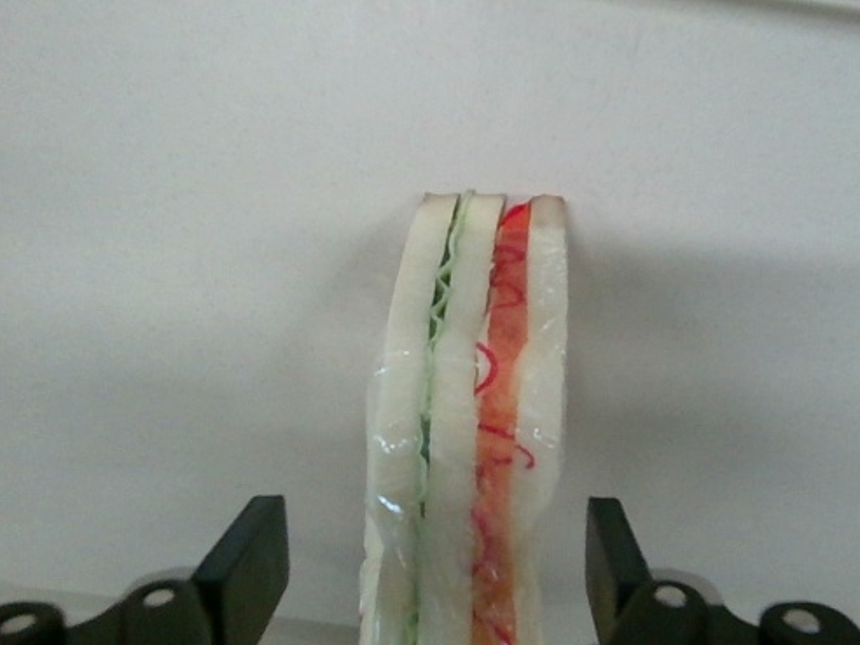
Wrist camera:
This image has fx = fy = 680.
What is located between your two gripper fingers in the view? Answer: A sandwich in clear wrapping is between the two gripper fingers.
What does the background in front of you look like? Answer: It is a plain, whitish surface with soft shadows on it.
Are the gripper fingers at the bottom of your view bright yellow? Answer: No, the gripper fingers are black.
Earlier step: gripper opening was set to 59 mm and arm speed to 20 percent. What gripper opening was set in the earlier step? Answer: 59 mm
